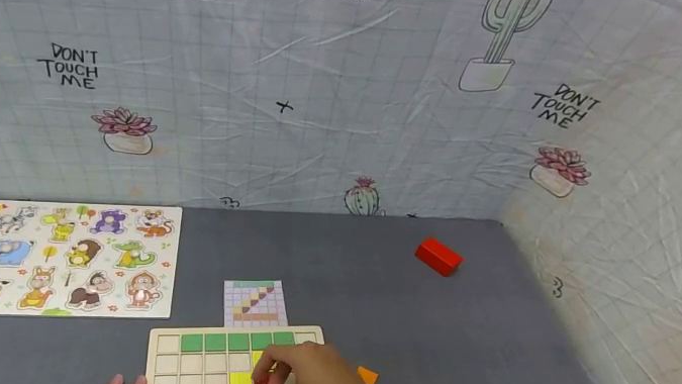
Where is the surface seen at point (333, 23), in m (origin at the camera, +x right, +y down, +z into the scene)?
(-0.012, -0.213, 0.580)

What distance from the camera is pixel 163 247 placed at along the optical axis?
2.188 feet

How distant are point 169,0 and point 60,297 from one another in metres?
0.423

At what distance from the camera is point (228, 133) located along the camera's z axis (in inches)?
25.84

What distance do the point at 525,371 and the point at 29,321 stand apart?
644 millimetres

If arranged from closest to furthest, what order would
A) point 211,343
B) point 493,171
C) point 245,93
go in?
1. point 211,343
2. point 245,93
3. point 493,171

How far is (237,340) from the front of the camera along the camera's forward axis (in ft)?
1.885

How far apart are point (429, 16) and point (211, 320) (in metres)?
0.484

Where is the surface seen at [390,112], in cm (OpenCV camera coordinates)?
(6.3, -11.8, 68.1)

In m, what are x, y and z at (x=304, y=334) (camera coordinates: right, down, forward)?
(-0.048, 0.206, 0.606)

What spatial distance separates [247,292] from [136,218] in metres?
0.227

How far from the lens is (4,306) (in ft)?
1.757

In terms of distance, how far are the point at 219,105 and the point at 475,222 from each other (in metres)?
0.502

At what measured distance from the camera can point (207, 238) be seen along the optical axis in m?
0.713

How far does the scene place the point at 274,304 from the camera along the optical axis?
636 mm

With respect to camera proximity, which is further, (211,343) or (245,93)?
(245,93)

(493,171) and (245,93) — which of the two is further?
(493,171)

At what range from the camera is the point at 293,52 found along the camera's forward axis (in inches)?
23.45

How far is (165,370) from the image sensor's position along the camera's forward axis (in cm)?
52.0

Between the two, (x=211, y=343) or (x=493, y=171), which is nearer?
(x=211, y=343)

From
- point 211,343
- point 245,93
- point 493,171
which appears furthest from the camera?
point 493,171

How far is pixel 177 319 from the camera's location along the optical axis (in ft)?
1.900

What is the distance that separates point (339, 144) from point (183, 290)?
1.055 feet
